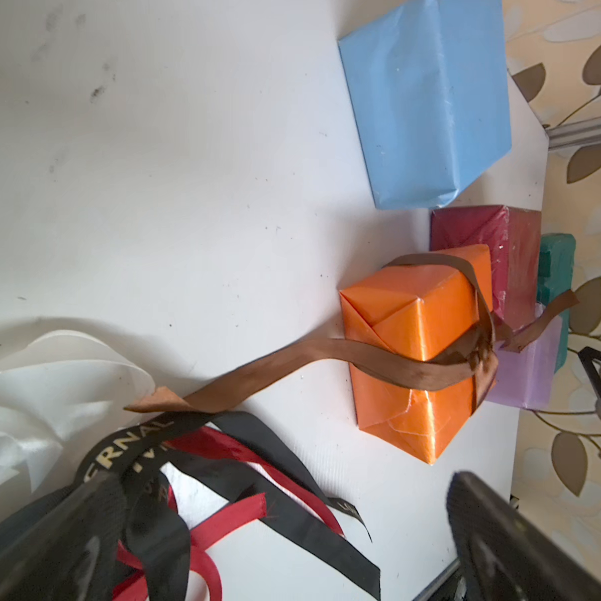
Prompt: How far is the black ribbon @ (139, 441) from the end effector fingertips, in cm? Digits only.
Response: 9.6

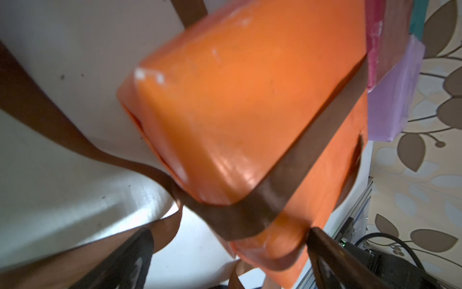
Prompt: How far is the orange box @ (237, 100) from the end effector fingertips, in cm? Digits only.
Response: 7.9

